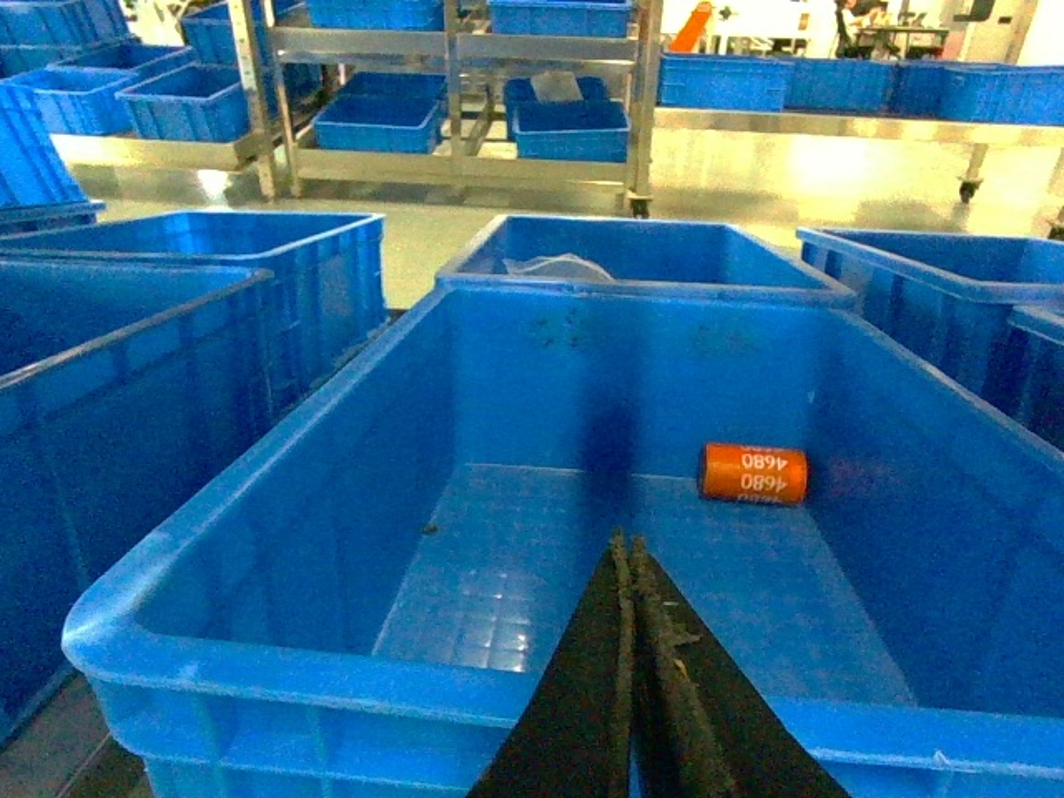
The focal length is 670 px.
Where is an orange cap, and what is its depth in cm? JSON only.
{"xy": [758, 474], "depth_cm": 51.9}
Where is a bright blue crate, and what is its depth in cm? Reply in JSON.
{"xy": [290, 632], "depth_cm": 25.8}
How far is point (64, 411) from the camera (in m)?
0.341
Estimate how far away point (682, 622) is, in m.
0.082
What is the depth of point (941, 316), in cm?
58.2
